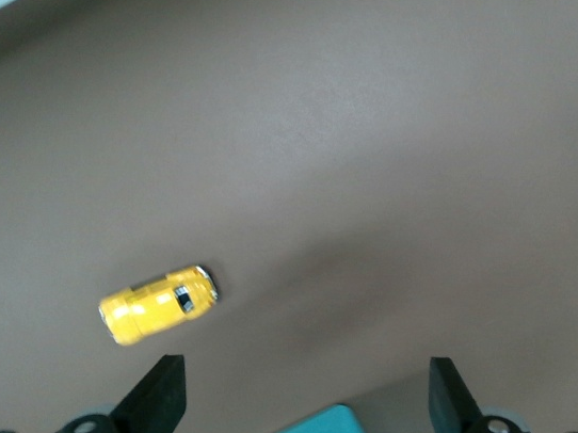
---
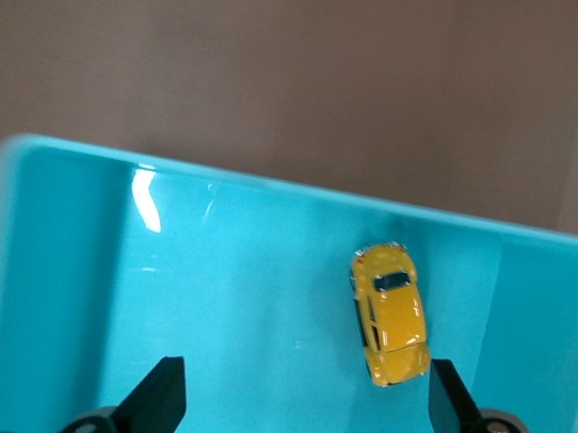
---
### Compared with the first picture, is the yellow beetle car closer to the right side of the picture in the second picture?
Yes.

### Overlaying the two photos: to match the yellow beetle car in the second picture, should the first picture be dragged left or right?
Right.

